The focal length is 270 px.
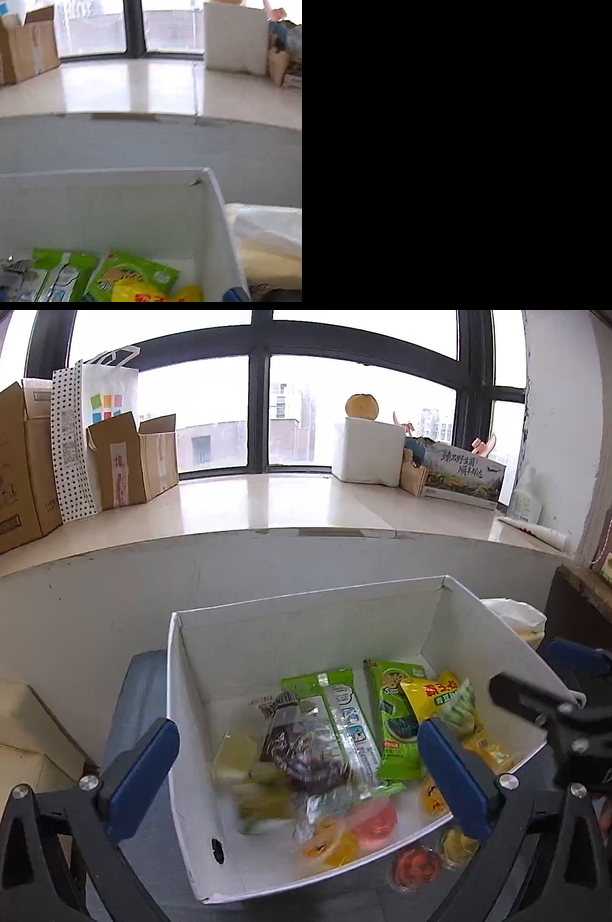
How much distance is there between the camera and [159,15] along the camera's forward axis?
0.814 meters

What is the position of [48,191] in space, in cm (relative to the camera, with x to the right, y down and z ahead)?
(-9.9, 3.7, 24.9)

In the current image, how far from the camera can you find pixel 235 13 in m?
0.589

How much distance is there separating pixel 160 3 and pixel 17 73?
1.598ft

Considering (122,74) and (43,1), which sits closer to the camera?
(122,74)

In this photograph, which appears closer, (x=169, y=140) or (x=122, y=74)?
(x=169, y=140)

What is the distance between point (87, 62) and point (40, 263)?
0.708 metres

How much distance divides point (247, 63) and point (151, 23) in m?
0.356

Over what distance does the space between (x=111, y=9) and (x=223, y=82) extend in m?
0.503

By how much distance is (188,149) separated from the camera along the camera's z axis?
14.38 inches

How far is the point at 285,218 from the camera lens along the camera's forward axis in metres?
0.194

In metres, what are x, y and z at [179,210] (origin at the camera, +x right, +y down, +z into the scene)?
(0.028, 0.056, 0.258)

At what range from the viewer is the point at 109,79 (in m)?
0.561

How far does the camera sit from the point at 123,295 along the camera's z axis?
212mm

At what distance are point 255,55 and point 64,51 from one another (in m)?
0.624

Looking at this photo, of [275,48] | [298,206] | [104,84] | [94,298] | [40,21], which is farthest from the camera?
[40,21]

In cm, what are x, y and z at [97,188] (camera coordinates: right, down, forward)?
(-5.0, 3.4, 24.8)

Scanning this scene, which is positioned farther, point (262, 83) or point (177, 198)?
point (262, 83)

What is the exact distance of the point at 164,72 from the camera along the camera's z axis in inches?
24.70

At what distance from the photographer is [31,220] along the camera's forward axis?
0.861ft

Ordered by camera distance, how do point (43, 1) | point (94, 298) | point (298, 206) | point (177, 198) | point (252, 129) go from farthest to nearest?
point (43, 1) > point (298, 206) > point (252, 129) > point (177, 198) > point (94, 298)

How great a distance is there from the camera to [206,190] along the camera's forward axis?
241 mm

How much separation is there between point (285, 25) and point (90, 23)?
23.87 inches
